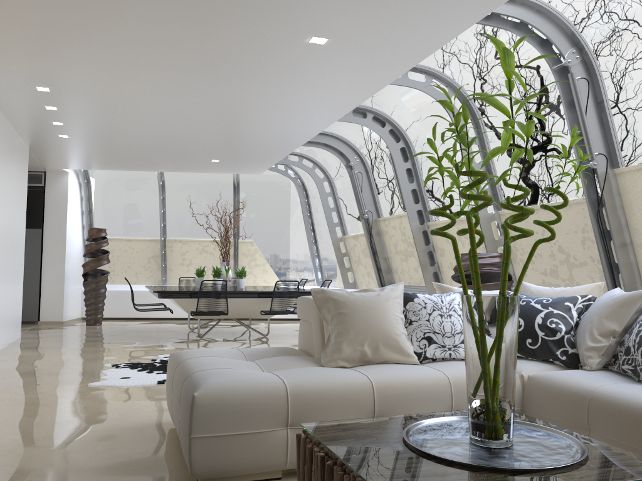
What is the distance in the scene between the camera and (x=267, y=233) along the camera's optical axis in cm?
1215

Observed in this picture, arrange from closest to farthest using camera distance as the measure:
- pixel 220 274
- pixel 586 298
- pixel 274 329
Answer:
1. pixel 586 298
2. pixel 220 274
3. pixel 274 329

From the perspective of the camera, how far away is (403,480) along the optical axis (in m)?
1.59

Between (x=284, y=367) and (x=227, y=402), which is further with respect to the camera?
(x=284, y=367)

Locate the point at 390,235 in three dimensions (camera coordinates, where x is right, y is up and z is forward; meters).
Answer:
(1.10, 0.07, 8.77)

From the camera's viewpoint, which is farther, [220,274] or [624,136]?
[220,274]

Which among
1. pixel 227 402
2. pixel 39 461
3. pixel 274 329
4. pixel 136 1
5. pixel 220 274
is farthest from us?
pixel 274 329

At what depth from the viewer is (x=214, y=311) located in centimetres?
736

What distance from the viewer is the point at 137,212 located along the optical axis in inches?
464

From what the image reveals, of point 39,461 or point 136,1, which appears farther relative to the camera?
point 136,1

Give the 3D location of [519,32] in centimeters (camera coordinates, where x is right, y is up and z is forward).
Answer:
(163, 171, 458)

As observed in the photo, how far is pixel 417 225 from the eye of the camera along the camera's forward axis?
7.66 m

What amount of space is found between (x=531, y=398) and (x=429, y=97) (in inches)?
172

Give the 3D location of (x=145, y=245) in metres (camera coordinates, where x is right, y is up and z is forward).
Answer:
(-3.75, -0.11, 11.90)

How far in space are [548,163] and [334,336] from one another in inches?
130

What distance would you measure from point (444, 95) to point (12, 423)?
5.03 metres

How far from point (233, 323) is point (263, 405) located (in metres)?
8.64

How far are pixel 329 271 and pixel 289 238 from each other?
3.74ft

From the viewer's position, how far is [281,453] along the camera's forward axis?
2.66 m

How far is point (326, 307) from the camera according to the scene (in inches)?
136

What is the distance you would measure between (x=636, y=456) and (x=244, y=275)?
7.66 meters

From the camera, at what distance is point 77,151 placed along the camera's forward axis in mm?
8786

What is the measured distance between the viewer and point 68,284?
10.8 m
